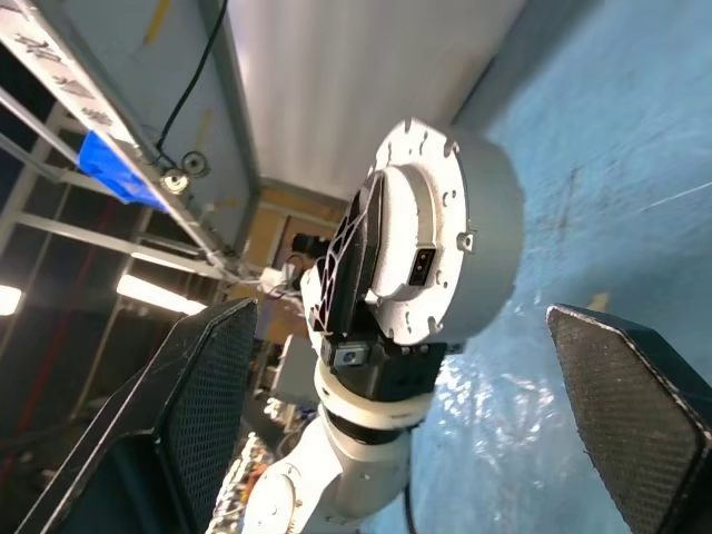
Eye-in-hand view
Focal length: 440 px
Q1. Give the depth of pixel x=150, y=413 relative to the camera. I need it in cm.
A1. 6.1

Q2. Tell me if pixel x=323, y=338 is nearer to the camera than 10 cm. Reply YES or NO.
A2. NO

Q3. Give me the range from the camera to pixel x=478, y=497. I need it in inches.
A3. 12.1

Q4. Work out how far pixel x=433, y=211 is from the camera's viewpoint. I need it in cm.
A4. 14.1

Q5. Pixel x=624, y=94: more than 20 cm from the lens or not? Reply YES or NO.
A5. YES

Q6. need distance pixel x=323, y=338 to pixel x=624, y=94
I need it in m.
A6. 0.244

